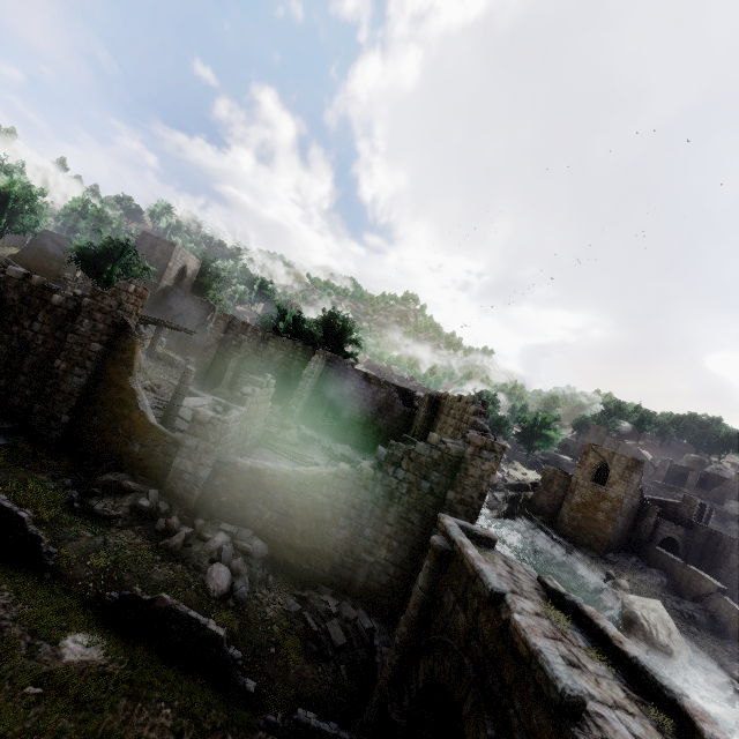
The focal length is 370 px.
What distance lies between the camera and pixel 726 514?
5966 cm

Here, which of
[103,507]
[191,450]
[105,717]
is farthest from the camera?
[191,450]

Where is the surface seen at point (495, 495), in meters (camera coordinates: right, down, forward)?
(17.74, 17.74, 51.84)

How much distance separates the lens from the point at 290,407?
91.6ft

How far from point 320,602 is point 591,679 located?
9.26 m

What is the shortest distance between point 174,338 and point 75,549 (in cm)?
3786

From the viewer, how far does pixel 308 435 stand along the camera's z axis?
25984mm

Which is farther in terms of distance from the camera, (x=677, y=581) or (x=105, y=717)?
(x=677, y=581)

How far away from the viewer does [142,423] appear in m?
13.9

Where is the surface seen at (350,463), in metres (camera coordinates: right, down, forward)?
(-1.27, 6.27, 24.62)

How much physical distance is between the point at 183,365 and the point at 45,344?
2249 cm

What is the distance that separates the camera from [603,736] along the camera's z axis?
4332 mm

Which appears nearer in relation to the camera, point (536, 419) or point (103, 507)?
point (103, 507)

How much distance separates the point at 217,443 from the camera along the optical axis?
13477 mm

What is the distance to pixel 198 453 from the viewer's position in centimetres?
1348

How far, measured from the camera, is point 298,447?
24750 millimetres

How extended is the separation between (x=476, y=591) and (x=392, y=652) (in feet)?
11.1

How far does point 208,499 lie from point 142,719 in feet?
23.9

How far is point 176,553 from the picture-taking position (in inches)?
453

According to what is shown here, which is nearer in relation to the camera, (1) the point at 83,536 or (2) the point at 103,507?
(1) the point at 83,536

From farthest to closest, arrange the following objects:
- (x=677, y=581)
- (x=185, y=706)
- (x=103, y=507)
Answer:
(x=677, y=581)
(x=103, y=507)
(x=185, y=706)

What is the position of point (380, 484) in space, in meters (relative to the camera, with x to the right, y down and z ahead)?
(0.41, 4.29, 13.78)

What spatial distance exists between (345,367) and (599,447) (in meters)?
33.3
